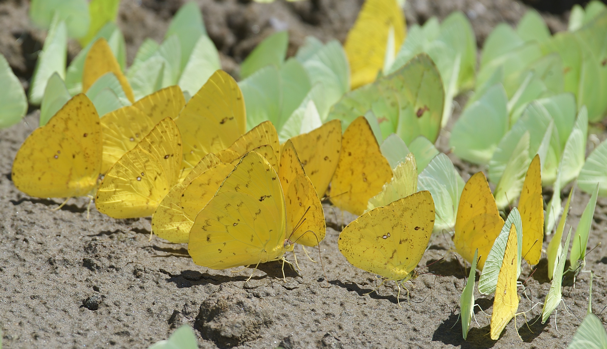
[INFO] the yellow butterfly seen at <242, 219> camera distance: 24.9 centimetres
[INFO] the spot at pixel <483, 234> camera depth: 25.4 centimetres
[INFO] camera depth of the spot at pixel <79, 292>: 24.8 centimetres
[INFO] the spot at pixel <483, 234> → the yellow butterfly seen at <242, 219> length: 7.8 centimetres
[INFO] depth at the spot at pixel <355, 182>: 28.8 centimetres
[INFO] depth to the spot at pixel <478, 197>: 25.2 centimetres
